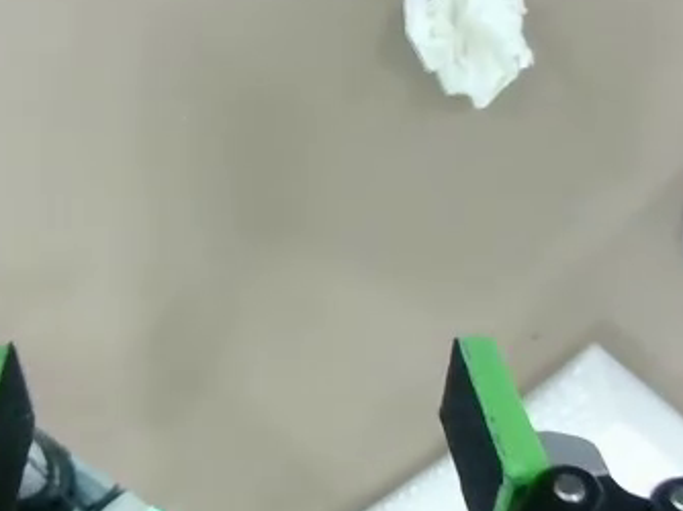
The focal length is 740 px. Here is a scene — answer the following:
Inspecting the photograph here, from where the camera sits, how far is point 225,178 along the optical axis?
1.193 feet

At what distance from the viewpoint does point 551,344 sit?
1.289ft

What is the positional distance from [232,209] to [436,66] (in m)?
0.127

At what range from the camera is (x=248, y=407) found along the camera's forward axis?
0.440 metres

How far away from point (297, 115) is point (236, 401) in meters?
0.186

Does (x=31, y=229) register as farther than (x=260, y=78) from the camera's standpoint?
Yes

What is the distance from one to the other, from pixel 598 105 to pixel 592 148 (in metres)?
0.021

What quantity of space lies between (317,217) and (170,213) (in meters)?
0.077

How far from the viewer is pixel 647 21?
30.2 centimetres

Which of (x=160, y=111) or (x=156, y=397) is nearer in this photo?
(x=160, y=111)

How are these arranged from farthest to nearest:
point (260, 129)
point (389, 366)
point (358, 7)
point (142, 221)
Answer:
point (389, 366) > point (142, 221) > point (260, 129) > point (358, 7)

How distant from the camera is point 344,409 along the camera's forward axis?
0.432 meters

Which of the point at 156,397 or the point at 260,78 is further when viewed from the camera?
the point at 156,397

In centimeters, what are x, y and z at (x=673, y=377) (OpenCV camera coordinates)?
(19.1, 7.3, 39.7)

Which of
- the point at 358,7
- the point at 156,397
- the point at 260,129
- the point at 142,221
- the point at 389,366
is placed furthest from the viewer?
the point at 156,397

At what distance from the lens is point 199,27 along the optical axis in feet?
1.071

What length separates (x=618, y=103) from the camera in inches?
12.69

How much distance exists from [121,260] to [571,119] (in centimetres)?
24.6

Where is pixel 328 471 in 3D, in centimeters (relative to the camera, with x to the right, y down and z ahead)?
(-0.7, 13.7, 46.0)

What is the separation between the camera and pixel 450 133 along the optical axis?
1.114ft

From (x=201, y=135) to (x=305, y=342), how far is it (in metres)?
0.129

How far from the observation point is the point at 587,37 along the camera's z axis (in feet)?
1.014

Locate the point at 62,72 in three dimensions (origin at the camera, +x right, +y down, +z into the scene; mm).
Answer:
(-139, -90, 344)
